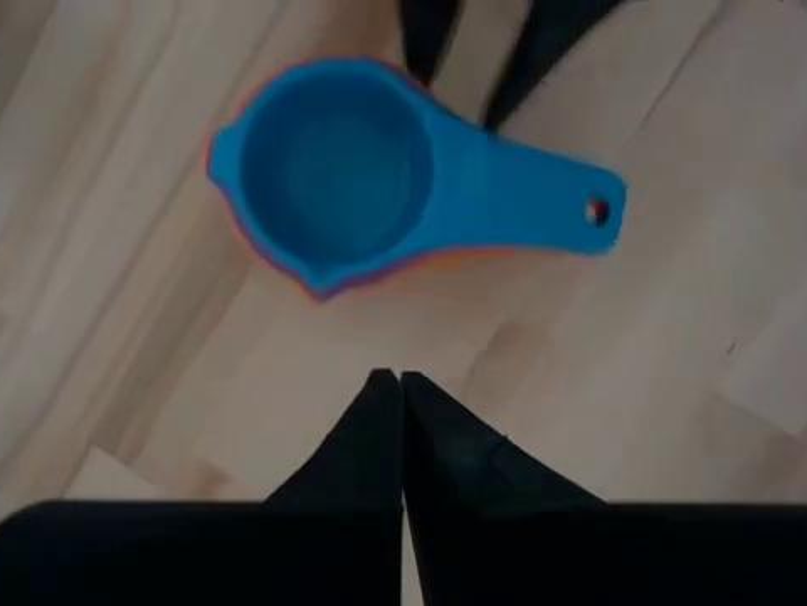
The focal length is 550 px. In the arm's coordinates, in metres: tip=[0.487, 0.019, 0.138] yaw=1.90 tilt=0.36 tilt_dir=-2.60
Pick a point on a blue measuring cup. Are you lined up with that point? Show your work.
Blue measuring cup: pixel (365, 184)
Going straight down, the gripper lands at: (405, 351)
Error right in the picture ≈ -0.015 m
Error up in the picture ≈ 0.065 m
Picture right, in the arm's axes = (cos(yaw), sin(yaw)) = (cos(1.90), sin(1.90)) = (-0.323, 0.946)
Picture up, in the arm's axes = (-sin(yaw), cos(yaw)) = (-0.946, -0.323)
Move = error right × picture right + error up × picture up = -0.015 × (-0.323, 0.946) + 0.065 × (-0.946, -0.323) = (-0.057, -0.035) m
Goal = tip + move = (0.487, 0.019) + (-0.057, -0.035) = (0.430, -0.016) m
Length of the move = √((-0.057)² + (-0.035)²) = 0.067 m
Lined up (within 0.02 m)? 0.067 ≥ 0.02, so no
